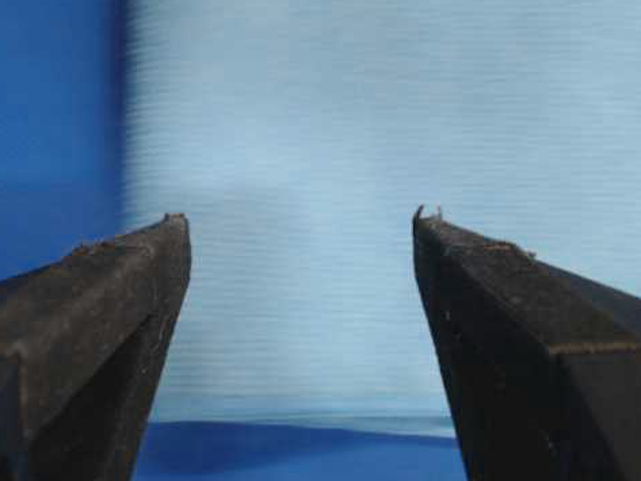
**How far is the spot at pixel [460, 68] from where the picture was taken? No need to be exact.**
Approx. 8 inches

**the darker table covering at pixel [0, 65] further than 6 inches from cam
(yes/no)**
Yes

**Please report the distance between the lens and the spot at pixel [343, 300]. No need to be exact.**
Approx. 8 inches

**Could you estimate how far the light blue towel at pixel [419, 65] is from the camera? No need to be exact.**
Approx. 8 inches

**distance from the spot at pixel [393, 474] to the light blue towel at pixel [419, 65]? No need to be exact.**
Approx. 4 inches

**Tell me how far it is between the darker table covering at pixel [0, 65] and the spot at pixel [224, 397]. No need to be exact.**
Approx. 4 inches

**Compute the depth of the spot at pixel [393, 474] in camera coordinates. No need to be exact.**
Approx. 8 inches

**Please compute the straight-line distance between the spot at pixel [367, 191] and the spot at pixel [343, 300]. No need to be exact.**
Approx. 1 inch

